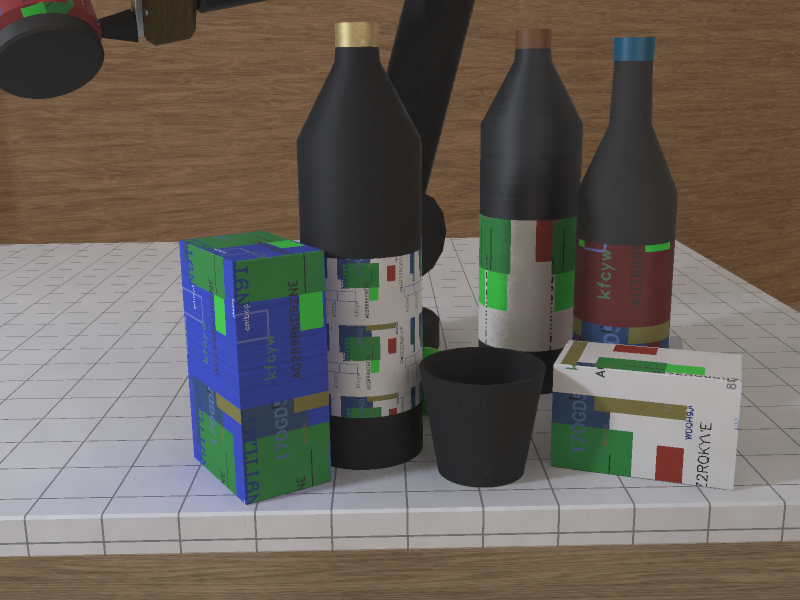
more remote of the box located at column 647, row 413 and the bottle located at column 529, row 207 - The bottle.
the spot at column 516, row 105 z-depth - 77.1 cm.
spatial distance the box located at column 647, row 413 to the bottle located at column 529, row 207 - 21.9 cm.
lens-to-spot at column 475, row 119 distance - 370.5 cm.
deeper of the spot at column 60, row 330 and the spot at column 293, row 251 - The spot at column 60, row 330.
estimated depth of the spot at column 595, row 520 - 61.4 cm.
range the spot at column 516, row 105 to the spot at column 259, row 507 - 38.7 cm.
